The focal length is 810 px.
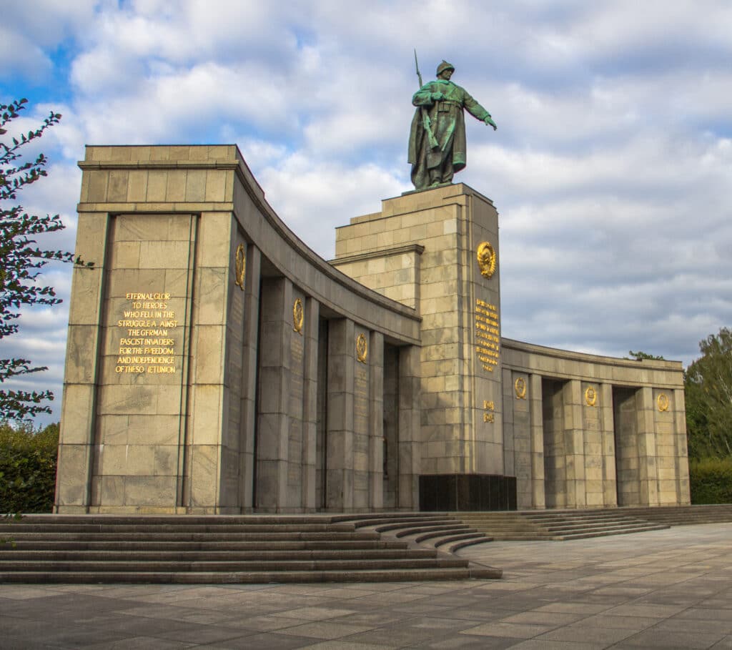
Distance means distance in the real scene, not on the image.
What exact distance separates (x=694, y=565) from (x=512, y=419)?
2285cm

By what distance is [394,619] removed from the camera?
33.6 feet

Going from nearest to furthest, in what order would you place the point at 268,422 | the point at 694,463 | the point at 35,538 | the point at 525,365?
the point at 35,538, the point at 268,422, the point at 525,365, the point at 694,463

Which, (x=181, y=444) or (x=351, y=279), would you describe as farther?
(x=351, y=279)

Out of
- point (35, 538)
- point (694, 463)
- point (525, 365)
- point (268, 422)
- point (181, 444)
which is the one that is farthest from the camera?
point (694, 463)

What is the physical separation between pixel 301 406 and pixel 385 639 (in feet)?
59.3

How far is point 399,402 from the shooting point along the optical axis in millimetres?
34844

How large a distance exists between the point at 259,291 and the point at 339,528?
10.8 metres

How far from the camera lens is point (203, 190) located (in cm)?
2164

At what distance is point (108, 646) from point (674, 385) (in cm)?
4424

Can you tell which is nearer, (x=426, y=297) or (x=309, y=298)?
(x=309, y=298)

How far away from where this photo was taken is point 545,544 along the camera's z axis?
24547 mm

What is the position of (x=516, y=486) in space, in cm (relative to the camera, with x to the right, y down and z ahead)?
(692, 743, 3738)

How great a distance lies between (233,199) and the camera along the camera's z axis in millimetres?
21562

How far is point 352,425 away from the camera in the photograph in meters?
30.2

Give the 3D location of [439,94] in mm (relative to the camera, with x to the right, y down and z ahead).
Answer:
(3459, -10761, 38000)

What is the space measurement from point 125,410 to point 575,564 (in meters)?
11.5

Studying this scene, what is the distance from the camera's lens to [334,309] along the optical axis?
96.2ft

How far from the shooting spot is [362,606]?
11375mm

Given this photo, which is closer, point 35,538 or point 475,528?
point 35,538

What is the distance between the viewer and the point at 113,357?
20.9 meters

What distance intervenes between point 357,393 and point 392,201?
10851 mm

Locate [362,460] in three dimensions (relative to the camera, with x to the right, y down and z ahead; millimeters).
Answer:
(-150, 5160, 31047)
